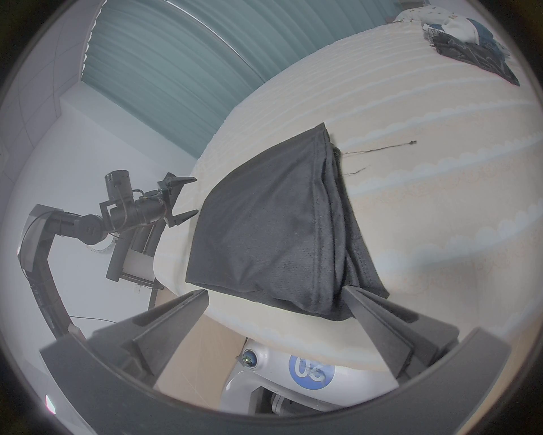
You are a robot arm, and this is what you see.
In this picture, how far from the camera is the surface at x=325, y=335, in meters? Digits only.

0.097

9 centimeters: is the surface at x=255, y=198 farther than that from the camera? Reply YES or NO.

YES

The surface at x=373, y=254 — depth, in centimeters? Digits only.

10.1

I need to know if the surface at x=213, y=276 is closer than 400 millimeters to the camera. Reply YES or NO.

YES

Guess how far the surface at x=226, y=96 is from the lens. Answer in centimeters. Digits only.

129.4

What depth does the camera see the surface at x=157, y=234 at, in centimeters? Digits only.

163.8

